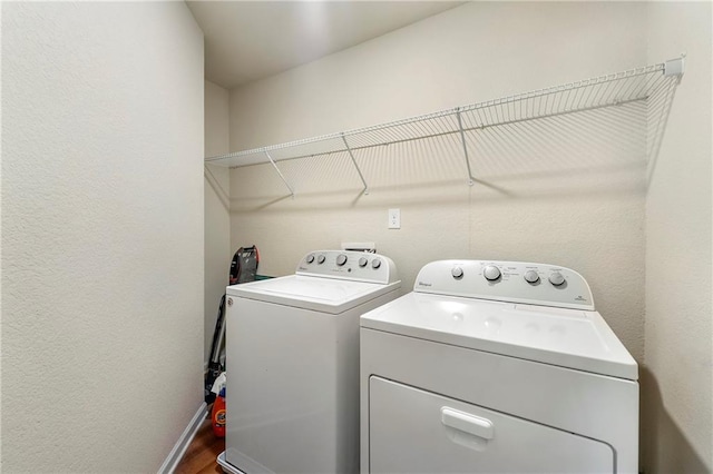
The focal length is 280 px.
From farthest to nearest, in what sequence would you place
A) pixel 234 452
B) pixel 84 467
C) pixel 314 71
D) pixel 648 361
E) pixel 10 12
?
pixel 314 71 → pixel 234 452 → pixel 648 361 → pixel 84 467 → pixel 10 12

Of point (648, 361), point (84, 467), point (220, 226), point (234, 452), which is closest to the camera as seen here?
point (84, 467)

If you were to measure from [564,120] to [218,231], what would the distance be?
253 cm

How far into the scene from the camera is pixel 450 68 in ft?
5.23

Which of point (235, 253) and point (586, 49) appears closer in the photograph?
point (586, 49)

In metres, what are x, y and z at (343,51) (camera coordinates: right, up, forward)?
(-0.09, 1.31, 1.96)

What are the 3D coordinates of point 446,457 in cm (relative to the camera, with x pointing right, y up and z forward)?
(27, -66, 84)

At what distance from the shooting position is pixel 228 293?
139 centimetres

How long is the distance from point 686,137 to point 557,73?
65 cm

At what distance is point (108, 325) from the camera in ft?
3.43

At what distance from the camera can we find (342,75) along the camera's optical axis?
6.44 feet

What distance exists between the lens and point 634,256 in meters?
1.22

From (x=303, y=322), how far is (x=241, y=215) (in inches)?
65.7

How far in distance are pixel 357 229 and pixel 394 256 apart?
1.07ft

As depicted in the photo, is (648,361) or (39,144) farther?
(648,361)

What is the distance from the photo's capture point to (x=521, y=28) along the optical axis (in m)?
1.42

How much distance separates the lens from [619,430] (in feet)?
2.13

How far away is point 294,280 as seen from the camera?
1.68m

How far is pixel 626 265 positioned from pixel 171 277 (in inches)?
86.0

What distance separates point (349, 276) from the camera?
1.66m

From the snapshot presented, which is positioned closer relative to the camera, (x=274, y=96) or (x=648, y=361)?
(x=648, y=361)

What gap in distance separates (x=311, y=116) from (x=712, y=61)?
6.28 ft

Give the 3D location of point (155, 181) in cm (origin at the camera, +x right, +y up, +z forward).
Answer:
(-97, 27, 134)
